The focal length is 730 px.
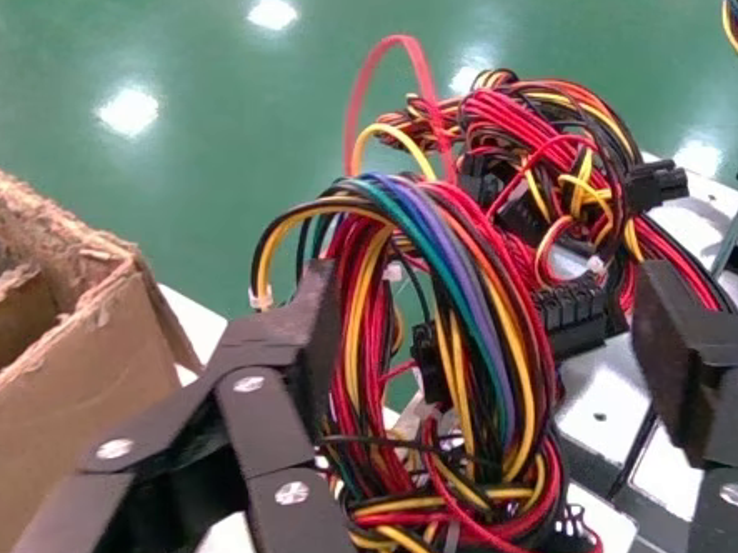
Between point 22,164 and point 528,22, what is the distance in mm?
1556

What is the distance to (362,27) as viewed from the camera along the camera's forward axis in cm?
227.2

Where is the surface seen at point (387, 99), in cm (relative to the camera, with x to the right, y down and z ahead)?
(5.5, -50.2, 205.2)

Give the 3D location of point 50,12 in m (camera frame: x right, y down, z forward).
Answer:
(-0.936, -0.783, 2.228)

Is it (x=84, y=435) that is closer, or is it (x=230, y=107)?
(x=84, y=435)

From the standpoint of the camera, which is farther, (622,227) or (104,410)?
(104,410)

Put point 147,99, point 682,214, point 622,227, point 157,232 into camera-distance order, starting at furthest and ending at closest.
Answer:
point 147,99
point 157,232
point 682,214
point 622,227

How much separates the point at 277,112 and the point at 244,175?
0.258 metres

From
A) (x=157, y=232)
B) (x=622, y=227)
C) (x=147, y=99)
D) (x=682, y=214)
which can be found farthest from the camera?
(x=147, y=99)

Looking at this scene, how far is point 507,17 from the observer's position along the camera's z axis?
2.354 m

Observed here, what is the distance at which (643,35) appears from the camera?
7.560ft

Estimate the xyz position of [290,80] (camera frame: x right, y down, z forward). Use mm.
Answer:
(-216, -552, 2070)

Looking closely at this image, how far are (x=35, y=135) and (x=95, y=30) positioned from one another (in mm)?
480

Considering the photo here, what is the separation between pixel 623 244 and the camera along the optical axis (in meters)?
0.234

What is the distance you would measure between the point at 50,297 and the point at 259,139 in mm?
1566

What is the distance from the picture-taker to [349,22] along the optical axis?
228.6 centimetres

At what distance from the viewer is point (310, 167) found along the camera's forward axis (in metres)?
1.842

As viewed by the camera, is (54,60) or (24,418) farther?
(54,60)

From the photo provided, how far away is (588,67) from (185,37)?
47.81 inches

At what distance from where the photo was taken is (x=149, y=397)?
1.237 feet

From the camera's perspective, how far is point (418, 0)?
239.2 centimetres

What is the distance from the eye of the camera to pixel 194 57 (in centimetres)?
211.2

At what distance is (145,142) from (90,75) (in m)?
0.331
